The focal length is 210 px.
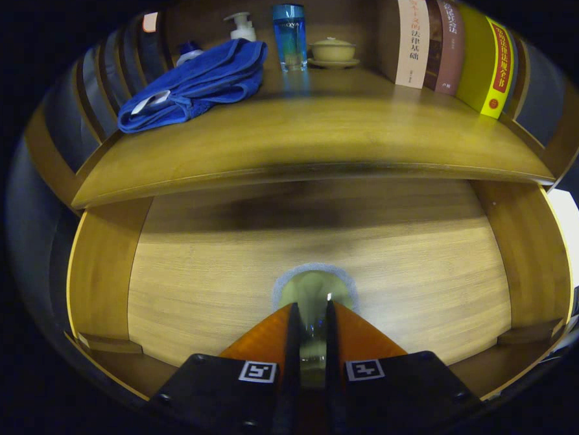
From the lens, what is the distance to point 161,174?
0.14m

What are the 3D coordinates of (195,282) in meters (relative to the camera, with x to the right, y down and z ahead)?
(-0.112, 0.086, 0.221)

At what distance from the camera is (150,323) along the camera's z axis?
0.20m

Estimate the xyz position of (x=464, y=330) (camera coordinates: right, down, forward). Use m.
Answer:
(0.186, 0.141, 0.136)

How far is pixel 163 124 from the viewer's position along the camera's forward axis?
190 millimetres

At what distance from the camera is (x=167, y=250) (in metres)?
0.25

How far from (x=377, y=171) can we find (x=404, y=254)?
14.2 cm

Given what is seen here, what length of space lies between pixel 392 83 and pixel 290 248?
0.29 meters

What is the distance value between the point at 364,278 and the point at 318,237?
0.07m

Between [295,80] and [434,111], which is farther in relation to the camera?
[295,80]

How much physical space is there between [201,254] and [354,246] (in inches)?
7.14

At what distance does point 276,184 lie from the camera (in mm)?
285

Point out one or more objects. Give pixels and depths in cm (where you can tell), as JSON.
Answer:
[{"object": "countertop", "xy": [311, 136], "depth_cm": 13.4}, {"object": "white pump bottle", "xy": [241, 25]}, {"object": "small lidded bowl", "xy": [332, 50]}, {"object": "folded blue towel", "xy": [193, 87], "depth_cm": 16.1}, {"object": "round knob", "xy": [314, 285]}, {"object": "blue glass bottle", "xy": [289, 36]}]

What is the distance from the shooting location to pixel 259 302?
7.89 inches

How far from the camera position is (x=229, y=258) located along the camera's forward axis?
235mm

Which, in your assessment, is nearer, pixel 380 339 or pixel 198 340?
pixel 380 339

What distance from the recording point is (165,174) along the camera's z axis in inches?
5.35

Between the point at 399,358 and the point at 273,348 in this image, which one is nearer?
the point at 399,358
